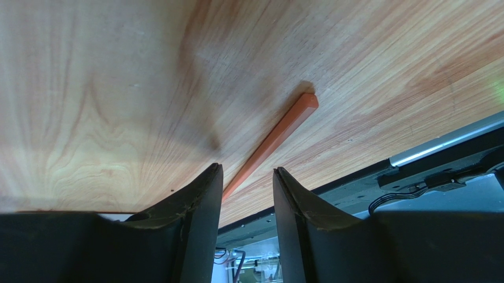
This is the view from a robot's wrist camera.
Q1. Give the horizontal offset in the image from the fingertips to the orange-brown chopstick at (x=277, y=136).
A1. Right: 1.5 cm

